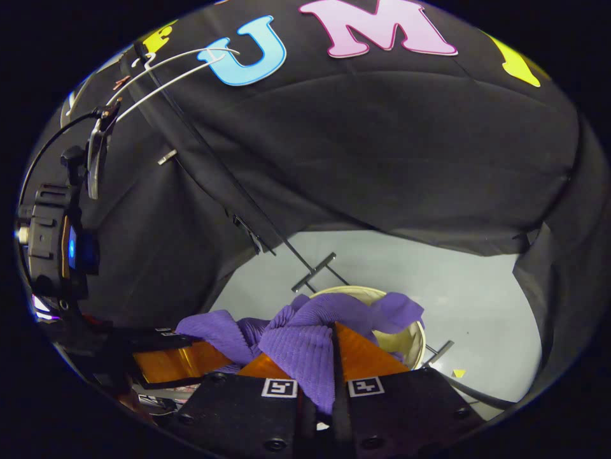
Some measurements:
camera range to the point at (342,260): 1013 millimetres
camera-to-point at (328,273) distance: 986 millimetres
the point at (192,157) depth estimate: 835 millimetres
